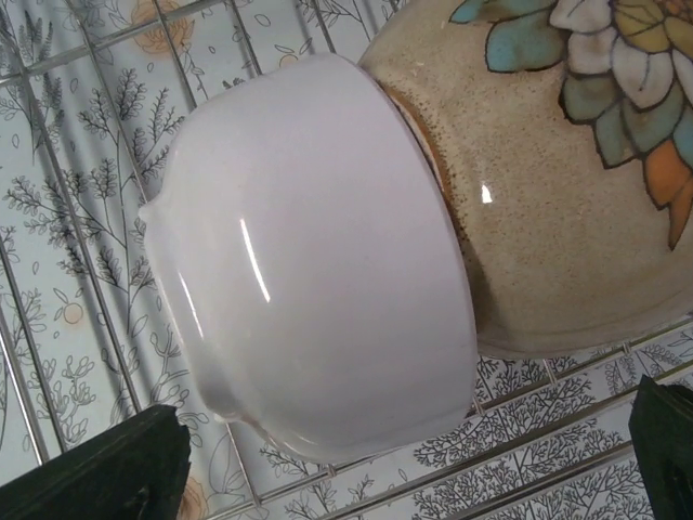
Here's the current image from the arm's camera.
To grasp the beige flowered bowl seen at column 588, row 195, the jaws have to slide right.
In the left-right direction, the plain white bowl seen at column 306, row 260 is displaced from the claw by 1.9 cm to the left.
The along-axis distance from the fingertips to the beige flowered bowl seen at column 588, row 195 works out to 1.3 cm.
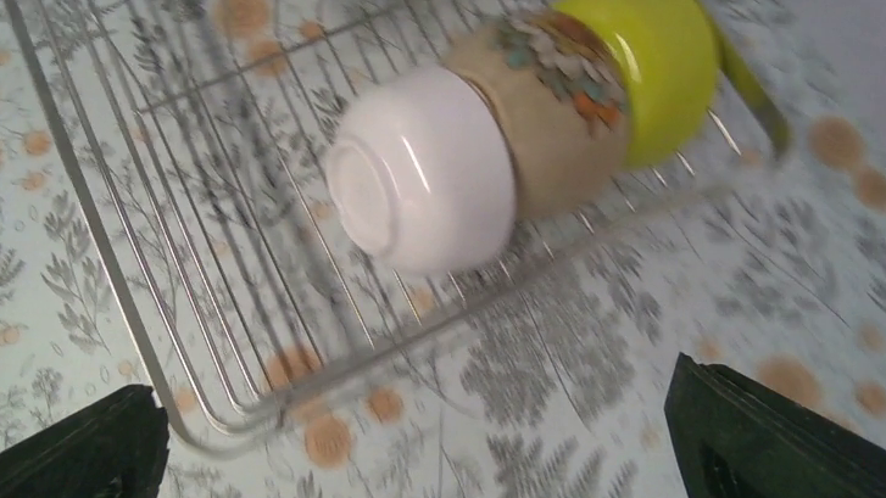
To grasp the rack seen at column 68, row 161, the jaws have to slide left.
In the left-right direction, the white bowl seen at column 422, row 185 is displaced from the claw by 0.2 cm to the right.
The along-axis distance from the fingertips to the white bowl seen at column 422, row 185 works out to 14.5 cm.
